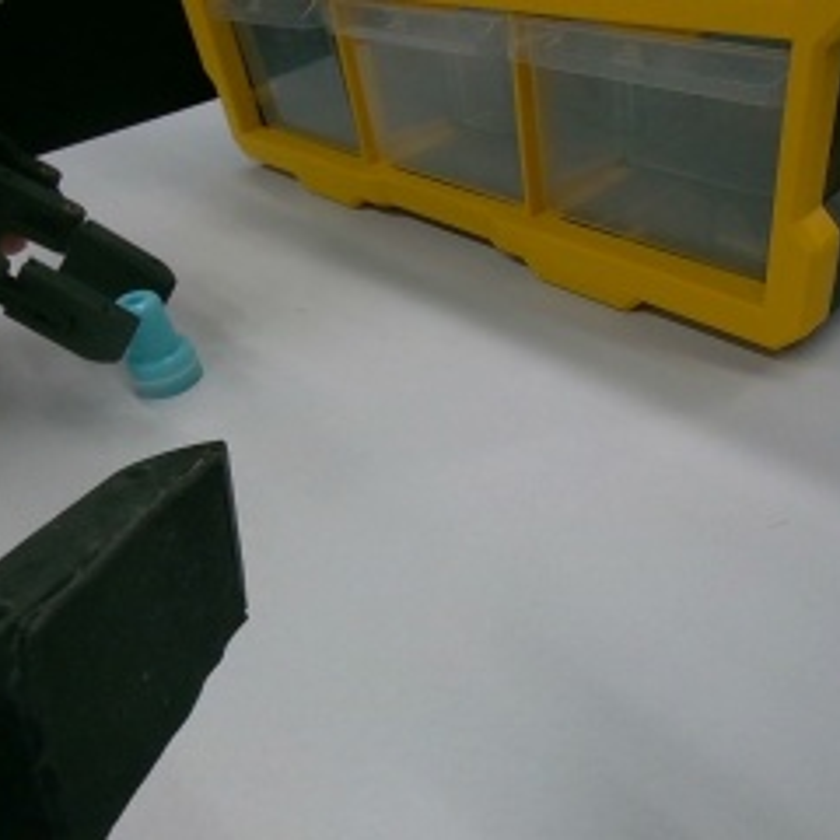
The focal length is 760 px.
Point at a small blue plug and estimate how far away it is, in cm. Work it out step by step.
Position in the image: (166, 369)
Opposite edges: (127, 294), (177, 394)
Apparent size = √((177 - 127)² + (394 - 294)²) = 112 px
Real size ≈ 4.2 cm
Distance = focal length × real size / apparent size = 760 × 4.2 / 112 = 28.5 cm
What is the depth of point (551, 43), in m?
0.272
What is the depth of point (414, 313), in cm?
32.7
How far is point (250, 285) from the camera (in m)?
0.363
